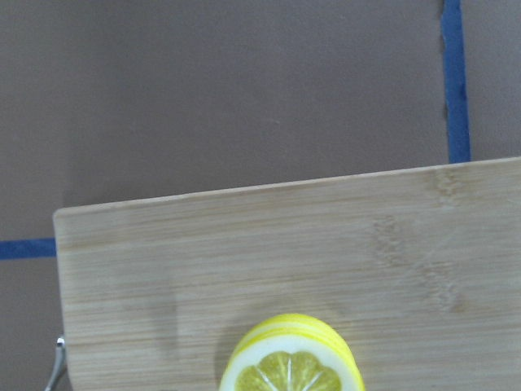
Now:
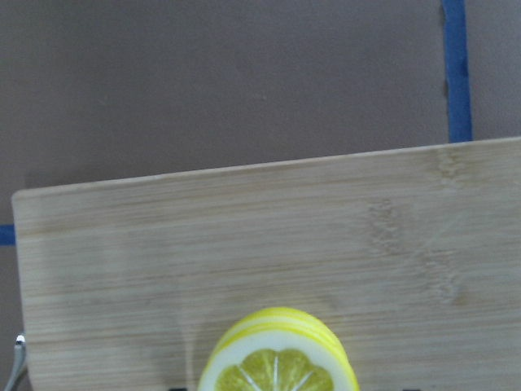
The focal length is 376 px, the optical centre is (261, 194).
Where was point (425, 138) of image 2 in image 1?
[426, 158]
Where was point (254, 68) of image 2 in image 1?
[268, 95]
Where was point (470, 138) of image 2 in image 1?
[469, 157]
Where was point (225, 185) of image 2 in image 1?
[242, 203]
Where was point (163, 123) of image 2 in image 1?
[185, 146]
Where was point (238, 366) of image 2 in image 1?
[256, 366]
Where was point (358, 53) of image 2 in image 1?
[363, 80]
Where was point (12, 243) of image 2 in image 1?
[54, 256]
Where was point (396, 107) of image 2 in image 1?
[399, 130]
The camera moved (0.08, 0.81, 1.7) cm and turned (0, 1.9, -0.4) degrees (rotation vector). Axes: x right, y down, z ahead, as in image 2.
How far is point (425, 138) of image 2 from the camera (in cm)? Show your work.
Same point in image 1: (426, 158)
Lens distortion: small
Corrected for the turn = (426, 158) rotated by (0, -1.9, 0.4) degrees = (412, 160)
Disparity in y = 160 - 138 = 22 px
Pixels from centre = 160 - 194 = -34 px
Depth = (focal length * move down - pixels from centre * move ahead) / disparity = (376 * 0.81 - (-34) * 1.7) / 22 = (304.56 - (-57.8)) / 22 = 362.36 / 22 = 16.5 cm
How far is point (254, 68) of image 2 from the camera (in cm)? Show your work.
Same point in image 1: (268, 95)
Lens distortion: small
Corrected for the turn = (268, 95) rotated by (0, -1.9, 0.4) degrees = (256, 95)
Disparity in y = 95 - 68 = 27 px
Pixels from centre = 95 - 194 = -99 px
Depth = (focal length * move down - pixels from centre * move ahead) / disparity = (376 * 0.81 - (-99) * 1.7) / 27 = (304.56 - (-168.3)) / 27 = 472.86 / 27 = 17.5 cm
